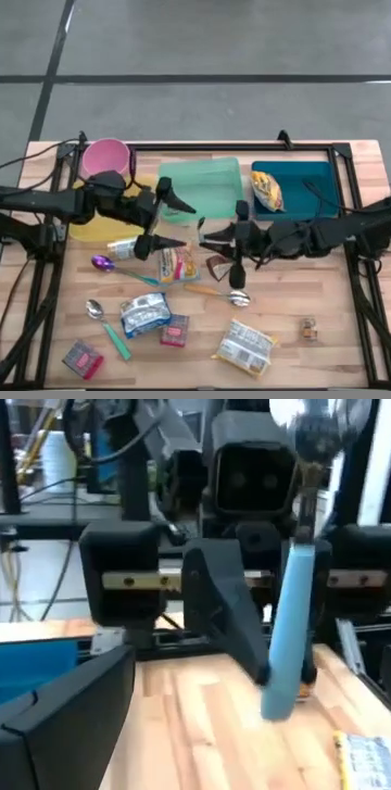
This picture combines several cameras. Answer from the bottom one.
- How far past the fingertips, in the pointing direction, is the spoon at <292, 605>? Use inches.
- Roughly 0.8 in.
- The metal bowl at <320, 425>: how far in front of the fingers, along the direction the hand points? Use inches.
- The metal bowl at <320, 425> is 0.8 in ahead.
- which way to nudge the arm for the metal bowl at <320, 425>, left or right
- Right, that's it.
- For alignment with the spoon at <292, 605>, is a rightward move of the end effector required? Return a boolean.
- true
